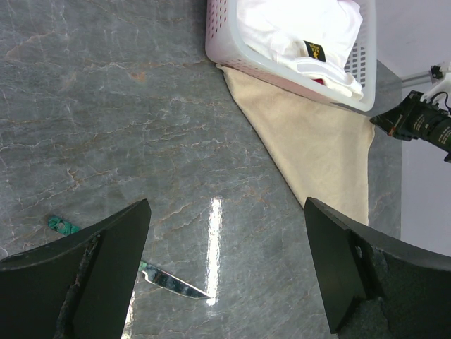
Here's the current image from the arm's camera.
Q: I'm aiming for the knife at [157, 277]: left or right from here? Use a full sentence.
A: Compared with the jaws, the knife at [157, 277] is off to the left.
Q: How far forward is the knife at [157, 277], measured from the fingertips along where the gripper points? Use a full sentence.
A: The forward distance from the fingertips along the approach axis to the knife at [157, 277] is 3.5 centimeters.
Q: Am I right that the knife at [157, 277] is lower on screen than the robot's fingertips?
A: Yep.
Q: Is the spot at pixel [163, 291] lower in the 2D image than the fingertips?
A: Yep.
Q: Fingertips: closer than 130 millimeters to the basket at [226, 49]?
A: nope
